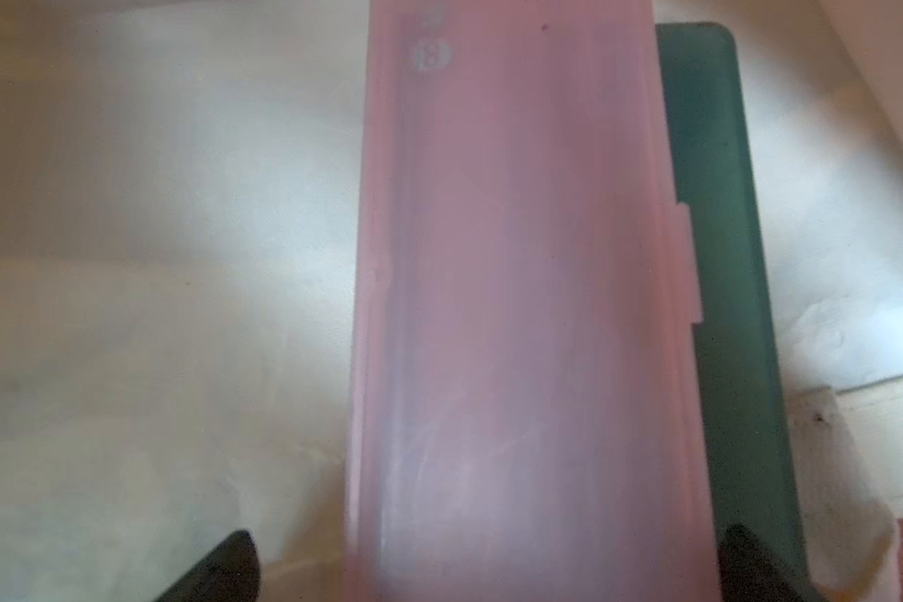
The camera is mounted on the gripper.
Q: How much do the fingers need to go left or right to get in line with the dark green flat case at (720, 206)? Tell me briefly.
A: Close to 5.8 cm right.
Q: Teleop question: on the wrist feed, do I drive up or down to aim at the dark green flat case at (720, 206)? Answer in a sentence.
A: Camera frame says up.
Q: Tell the distance of the fingers tips to the translucent pink pencil case at (511, 240). Answer in a sentence.
A: It measures 6.1 cm.
Q: How far forward must the end effector still travel before its fingertips come level with the dark green flat case at (720, 206)? Tell me briefly.
A: About 5.5 cm.
